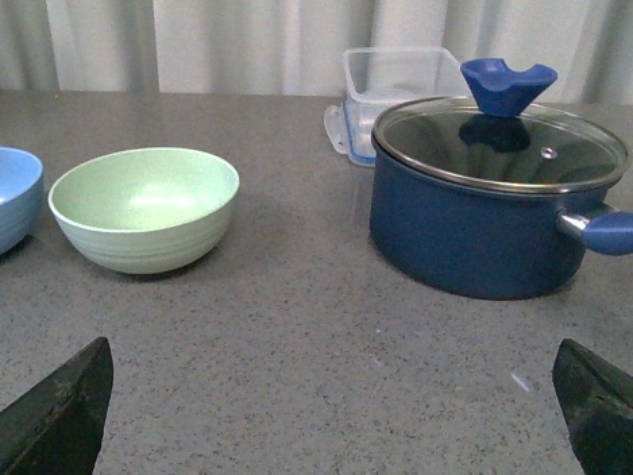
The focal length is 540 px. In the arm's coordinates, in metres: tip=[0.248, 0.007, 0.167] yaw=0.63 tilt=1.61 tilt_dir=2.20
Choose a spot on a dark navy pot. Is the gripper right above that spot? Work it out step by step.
Dark navy pot: pixel (494, 190)
Going straight down, the gripper lands: below the picture
Offset right in the picture: about 0.118 m
Offset up in the picture: about 0.217 m
Picture right, in the arm's axes = (cos(yaw), sin(yaw)) = (cos(0.63), sin(0.63)) = (0.808, 0.589)
Picture up, in the arm's axes = (-sin(yaw), cos(yaw)) = (-0.589, 0.808)
Move = offset right * picture right + offset up * picture up = 0.118 * (0.808, 0.589) + 0.217 * (-0.589, 0.808) = (-0.032, 0.245) m
Target = tip + move = (0.248, 0.007) + (-0.032, 0.245) = (0.216, 0.252) m
Distance to move = sqrt((-0.032)^2 + 0.245^2) = 0.247 m
Lined up (within 0.02 m)? 0.247 >= 0.02, so no
